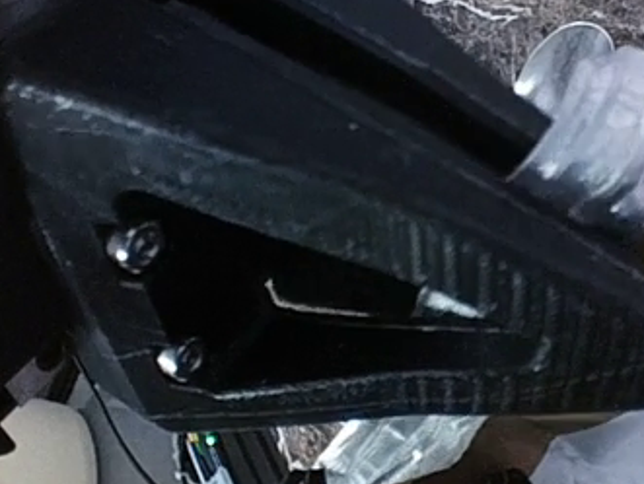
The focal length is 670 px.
Q: What distance is the spot at pixel <557, 6> from the camera at (cm)? Tell me briefly.
A: I'd estimate 44.2 cm.
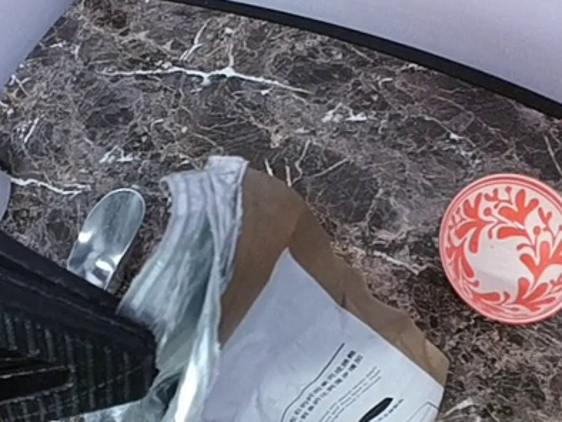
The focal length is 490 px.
Q: What distance is the spot at pixel <147, 351> from the camera at (cm)? Tell me briefly.
A: I'd estimate 8.5 cm.
